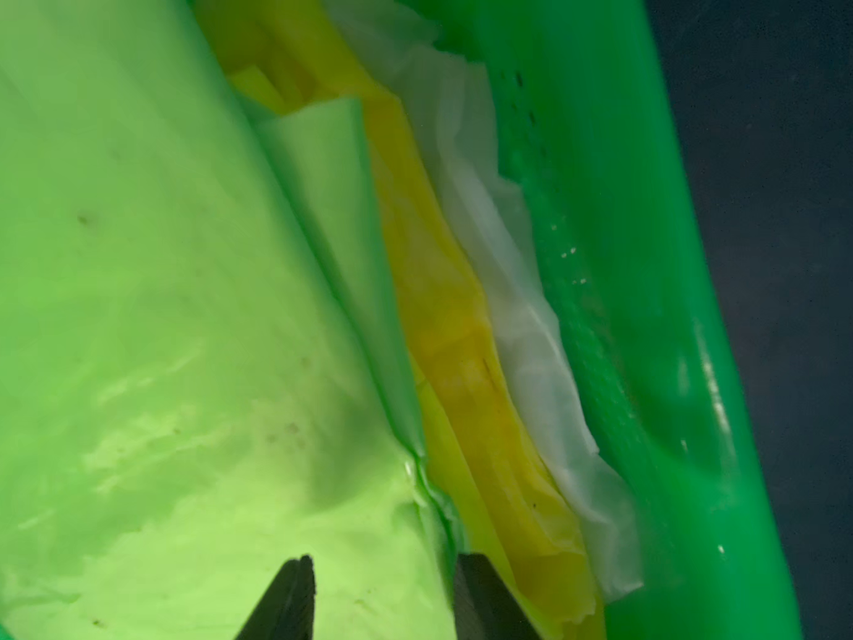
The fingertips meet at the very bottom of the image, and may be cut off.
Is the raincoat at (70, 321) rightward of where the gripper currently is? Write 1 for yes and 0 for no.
0
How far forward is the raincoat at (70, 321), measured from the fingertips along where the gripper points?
0.9 inches
